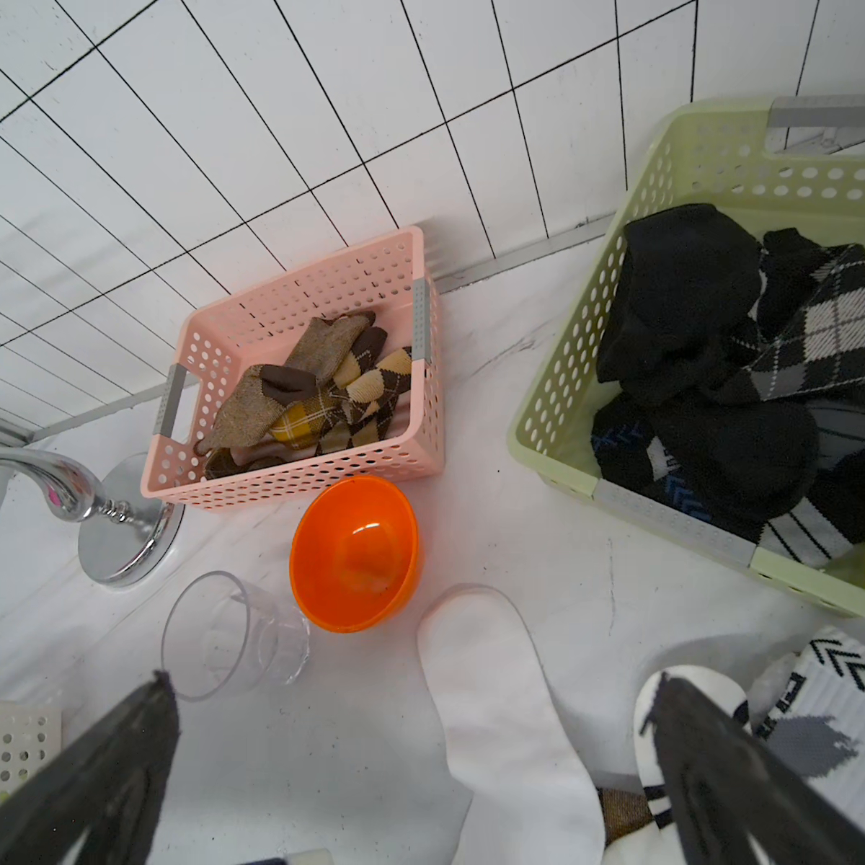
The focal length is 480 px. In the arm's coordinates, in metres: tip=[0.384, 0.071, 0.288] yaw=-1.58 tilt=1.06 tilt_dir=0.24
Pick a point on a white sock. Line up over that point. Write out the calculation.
White sock: at (533, 821)
Spot straight below the gripper: (585, 736)
Gap right in the image ≈ -0.038 m
Gap up in the image ≈ -0.043 m
Image right, in the arm's axes = (cos(yaw), sin(yaw)) = (cos(-1.58), sin(-1.58)) = (-0.009, -1.000)
Image up, in the arm's axes = (-sin(yaw), cos(yaw)) = (1.000, -0.009)
Move = gap right × image right + gap up × image up = -0.038 × (-0.009, -1.000) + (-0.043) × (1.000, -0.009) = (-0.043, 0.038) m
New position = tip + move = (0.384, 0.071) + (-0.043, 0.038) = (0.341, 0.109) m
Distance to move = √((-0.043)² + 0.038²) = 0.057 m
Lined up before moving (within 0.02 m)? 0.057 ≥ 0.02, so no
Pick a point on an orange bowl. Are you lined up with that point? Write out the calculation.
Orange bowl: at (355, 548)
Spot straight below the gripper: (585, 736)
Gap right in the image ≈ -0.159 m
Gap up in the image ≈ 0.126 m
Image right, in the arm's axes = (cos(yaw), sin(yaw)) = (cos(-1.58), sin(-1.58)) = (-0.009, -1.000)
Image up, in the arm's axes = (-sin(yaw), cos(yaw)) = (1.000, -0.009)
Move = gap right × image right + gap up × image up = -0.159 × (-0.009, -1.000) + 0.126 × (1.000, -0.009) = (0.127, 0.158) m
New position = tip + move = (0.384, 0.071) + (0.127, 0.158) = (0.511, 0.229) m
Distance to move = √(0.127² + 0.158²) = 0.203 m
Lined up (within 0.02 m)? 0.203 ≥ 0.02, so no
